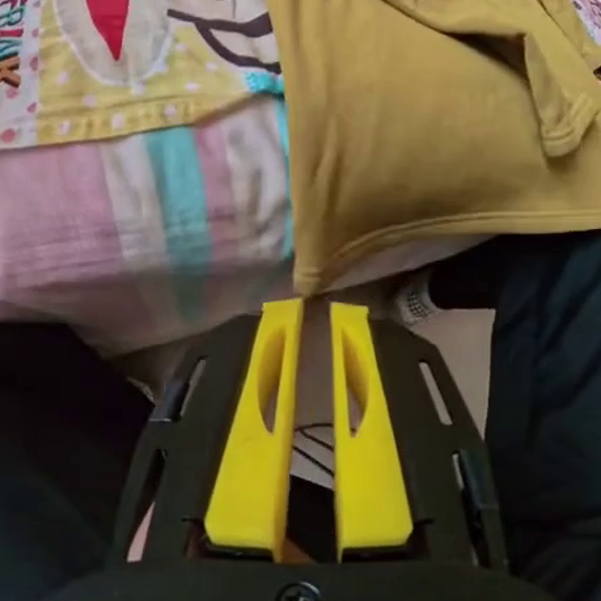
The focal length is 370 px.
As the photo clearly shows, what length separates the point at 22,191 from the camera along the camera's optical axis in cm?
17.9

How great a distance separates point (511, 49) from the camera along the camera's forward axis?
0.29 meters

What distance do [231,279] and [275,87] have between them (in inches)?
5.86

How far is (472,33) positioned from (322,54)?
178 mm

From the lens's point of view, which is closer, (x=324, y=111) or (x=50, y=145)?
(x=50, y=145)

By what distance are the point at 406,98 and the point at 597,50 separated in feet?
1.90

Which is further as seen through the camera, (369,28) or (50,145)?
(369,28)

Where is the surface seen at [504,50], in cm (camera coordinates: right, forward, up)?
(20.9, 29.7, 26.2)

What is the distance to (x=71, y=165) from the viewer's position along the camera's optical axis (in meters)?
0.19

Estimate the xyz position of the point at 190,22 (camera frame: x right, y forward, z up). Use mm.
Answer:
(-80, 216, 199)

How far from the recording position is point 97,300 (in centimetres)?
25.9

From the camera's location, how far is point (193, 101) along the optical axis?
0.21 m

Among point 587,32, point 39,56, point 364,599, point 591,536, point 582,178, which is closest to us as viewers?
point 364,599

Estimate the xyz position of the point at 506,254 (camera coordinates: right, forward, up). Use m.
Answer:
(0.312, 0.509, 0.072)

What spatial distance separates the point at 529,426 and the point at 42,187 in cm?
52.7

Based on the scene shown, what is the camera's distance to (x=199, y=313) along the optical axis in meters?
0.34

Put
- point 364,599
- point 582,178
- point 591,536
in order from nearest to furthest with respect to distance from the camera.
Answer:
point 364,599 < point 591,536 < point 582,178

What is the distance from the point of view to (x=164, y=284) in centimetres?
27.1

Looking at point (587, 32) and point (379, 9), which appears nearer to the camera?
point (379, 9)

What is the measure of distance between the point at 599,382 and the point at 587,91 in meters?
0.39

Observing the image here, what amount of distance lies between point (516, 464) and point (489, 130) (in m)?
0.37

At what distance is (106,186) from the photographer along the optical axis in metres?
0.20

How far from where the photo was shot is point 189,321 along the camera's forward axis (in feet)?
1.14
